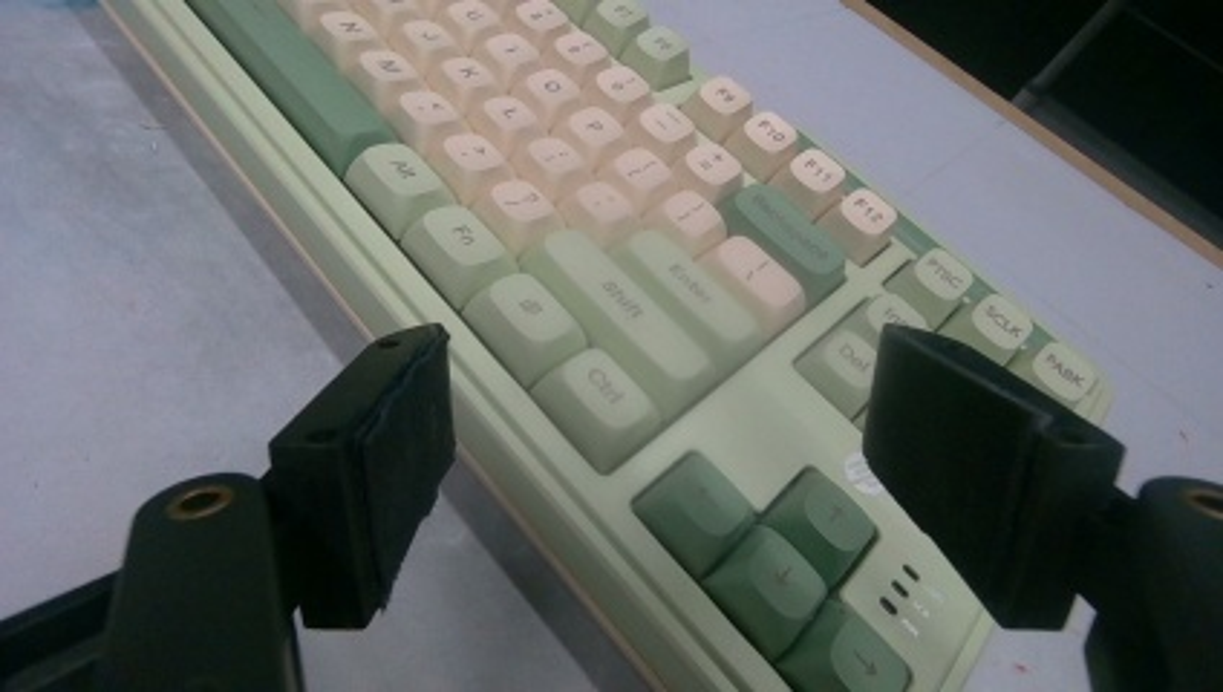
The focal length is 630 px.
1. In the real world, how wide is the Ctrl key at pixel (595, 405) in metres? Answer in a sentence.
A grasp on the Ctrl key at pixel (595, 405) requires a jaw opening of about 0.022 m.
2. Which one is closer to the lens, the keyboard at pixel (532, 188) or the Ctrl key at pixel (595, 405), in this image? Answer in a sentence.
Depth-wise, of the keyboard at pixel (532, 188) and the Ctrl key at pixel (595, 405), the nearer is the Ctrl key.
